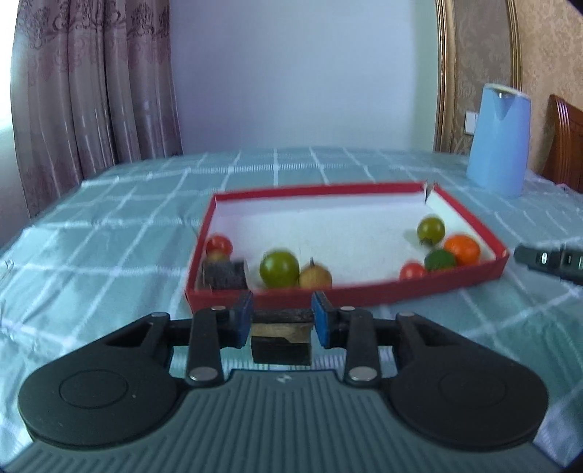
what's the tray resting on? A table with a light, lined cloth
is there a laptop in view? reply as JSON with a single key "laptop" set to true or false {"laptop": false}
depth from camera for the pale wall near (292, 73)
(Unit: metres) 0.994
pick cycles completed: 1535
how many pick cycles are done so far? 1535 pick cycles have been completed.
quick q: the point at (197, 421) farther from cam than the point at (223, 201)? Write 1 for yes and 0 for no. 0
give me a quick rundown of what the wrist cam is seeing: A shallow tray with a white inside and dark red sides sits on a table covered with a light, lined cloth, with small round fruit-like items in its corners. The black gripper is in the foreground with a small dark block between its fingers. Behind the table are a pale wall, a patterned curtain on the left and a blue cylindrical container on the right.
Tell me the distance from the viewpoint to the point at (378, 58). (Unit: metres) 0.879
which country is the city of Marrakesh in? Morocco
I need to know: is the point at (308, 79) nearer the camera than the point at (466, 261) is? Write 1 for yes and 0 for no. 0
